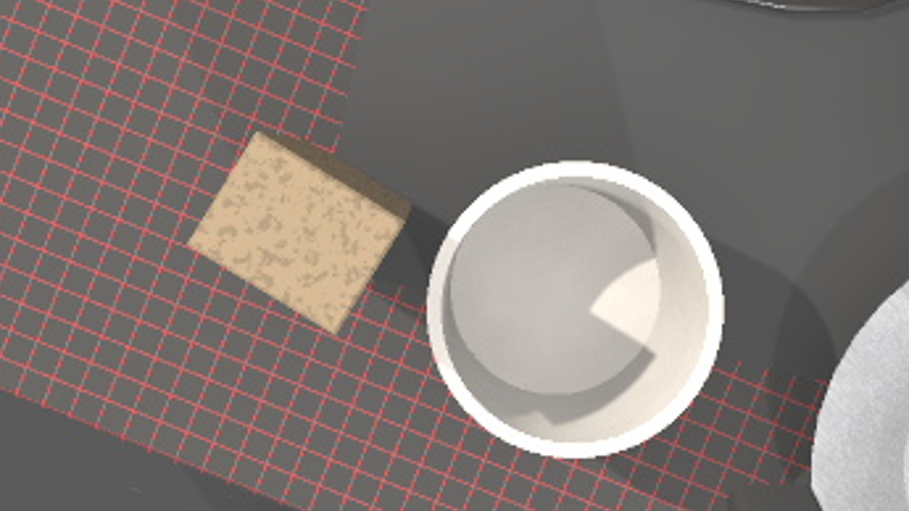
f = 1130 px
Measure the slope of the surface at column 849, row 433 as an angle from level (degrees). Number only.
18

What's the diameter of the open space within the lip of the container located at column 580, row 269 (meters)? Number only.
0.067

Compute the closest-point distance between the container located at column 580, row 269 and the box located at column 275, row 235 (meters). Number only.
0.011

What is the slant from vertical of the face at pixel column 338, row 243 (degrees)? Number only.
90

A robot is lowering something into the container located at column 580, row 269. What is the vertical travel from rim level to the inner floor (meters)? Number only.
0.044

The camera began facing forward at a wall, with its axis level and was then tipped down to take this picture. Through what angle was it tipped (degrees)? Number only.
85

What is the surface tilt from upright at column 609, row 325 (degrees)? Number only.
90

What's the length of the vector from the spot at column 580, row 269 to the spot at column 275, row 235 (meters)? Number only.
0.119

